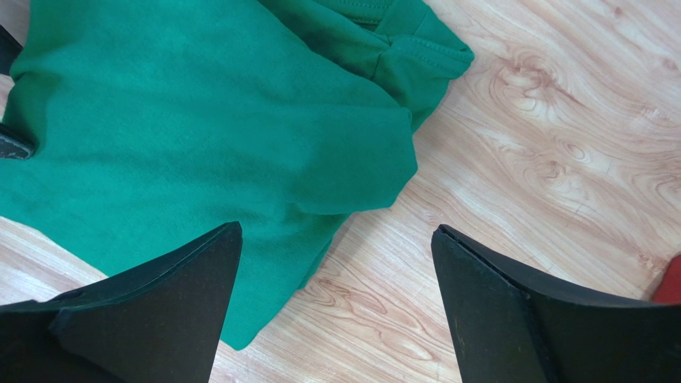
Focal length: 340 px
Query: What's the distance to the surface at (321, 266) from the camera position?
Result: The surface at (321, 266) sits about 24 cm away.
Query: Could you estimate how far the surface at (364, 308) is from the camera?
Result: That's 25 cm.
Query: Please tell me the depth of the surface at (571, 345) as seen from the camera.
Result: It's about 6 cm away.
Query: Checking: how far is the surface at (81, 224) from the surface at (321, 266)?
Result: About 15 cm.
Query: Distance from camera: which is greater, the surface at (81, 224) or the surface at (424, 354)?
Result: The farther one is the surface at (424, 354).
